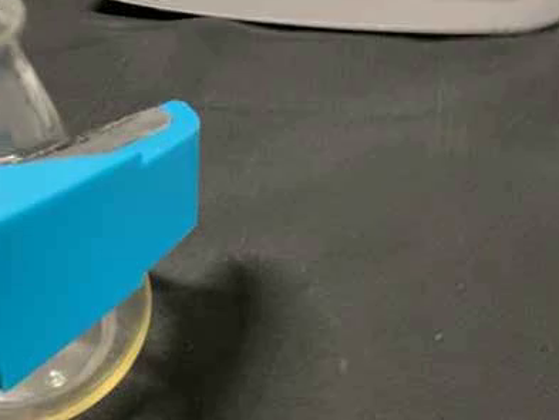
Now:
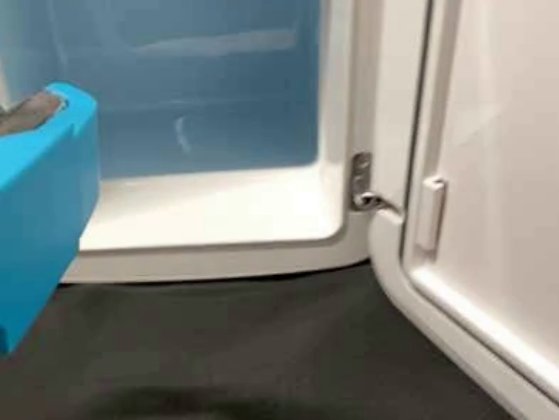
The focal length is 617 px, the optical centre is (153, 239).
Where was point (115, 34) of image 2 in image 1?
out of view
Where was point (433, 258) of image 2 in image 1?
out of view
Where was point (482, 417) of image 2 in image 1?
out of view
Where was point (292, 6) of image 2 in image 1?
out of view
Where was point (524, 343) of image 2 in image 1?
out of view
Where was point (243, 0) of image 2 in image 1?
out of view
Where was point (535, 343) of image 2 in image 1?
out of view
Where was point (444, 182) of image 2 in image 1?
out of view
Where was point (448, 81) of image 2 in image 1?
out of view
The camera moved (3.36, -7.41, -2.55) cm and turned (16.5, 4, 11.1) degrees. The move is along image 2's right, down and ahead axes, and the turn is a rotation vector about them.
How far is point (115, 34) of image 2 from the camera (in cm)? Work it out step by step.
Same point in image 1: out of view, so can't triangulate
Estimated depth ≈ 49.6 cm
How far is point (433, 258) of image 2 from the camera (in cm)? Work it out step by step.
Same point in image 1: out of view, so can't triangulate
Estimated depth ≈ 29.1 cm
